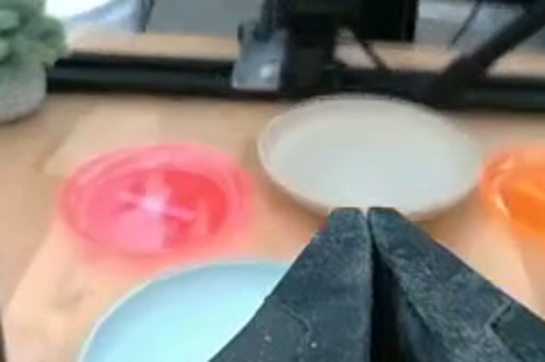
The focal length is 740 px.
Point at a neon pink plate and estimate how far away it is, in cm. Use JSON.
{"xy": [151, 201], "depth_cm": 61.5}
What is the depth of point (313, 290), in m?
0.076
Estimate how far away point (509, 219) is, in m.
0.609
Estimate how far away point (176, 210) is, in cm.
60.4
